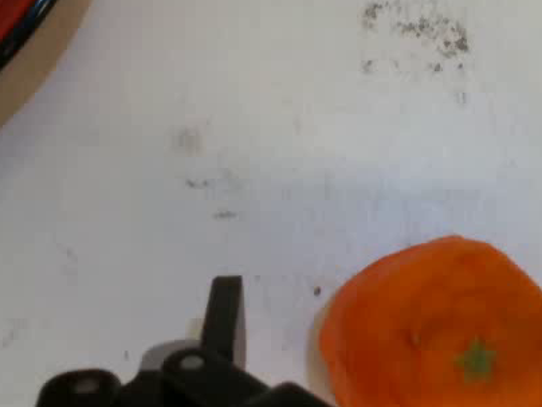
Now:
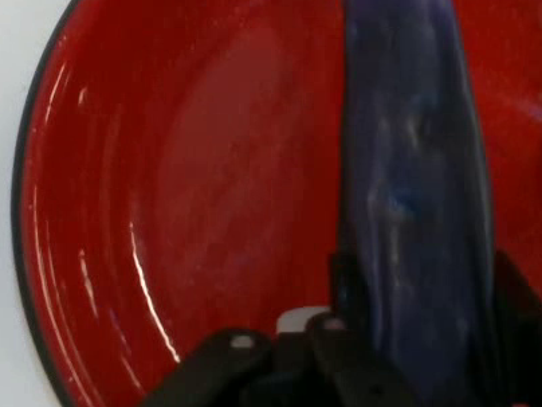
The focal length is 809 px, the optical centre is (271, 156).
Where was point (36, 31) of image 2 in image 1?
out of view
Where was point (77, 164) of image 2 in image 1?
out of view
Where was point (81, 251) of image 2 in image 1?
out of view
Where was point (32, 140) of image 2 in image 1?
out of view
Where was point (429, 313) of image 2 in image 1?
out of view
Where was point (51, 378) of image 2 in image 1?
out of view
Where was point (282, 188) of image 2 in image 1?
out of view
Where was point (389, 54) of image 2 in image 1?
out of view
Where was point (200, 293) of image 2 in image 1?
out of view
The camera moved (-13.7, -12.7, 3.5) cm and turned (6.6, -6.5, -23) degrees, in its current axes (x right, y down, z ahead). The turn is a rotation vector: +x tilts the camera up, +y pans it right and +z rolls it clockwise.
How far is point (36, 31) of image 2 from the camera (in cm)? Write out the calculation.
Match in image 1: out of view, so can't triangulate
Estimated depth ≈ 28.9 cm
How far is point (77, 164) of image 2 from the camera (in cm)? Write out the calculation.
Match in image 1: out of view, so can't triangulate
Estimated depth ≈ 25.0 cm
